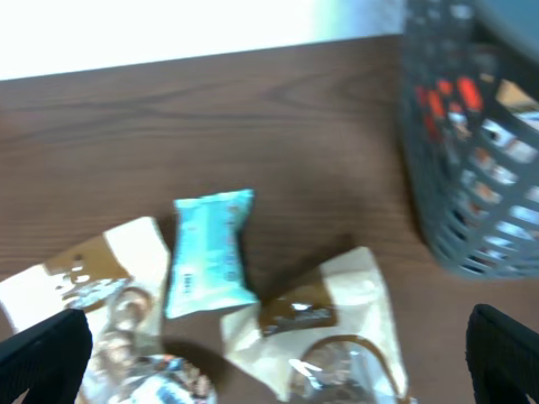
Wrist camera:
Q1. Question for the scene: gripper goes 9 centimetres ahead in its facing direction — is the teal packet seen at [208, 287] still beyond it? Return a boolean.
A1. True

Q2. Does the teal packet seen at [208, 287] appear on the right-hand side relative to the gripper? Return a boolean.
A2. False

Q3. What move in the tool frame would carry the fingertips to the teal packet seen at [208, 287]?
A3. Left 5.0 centimetres, down 15.1 centimetres, forward 20.2 centimetres

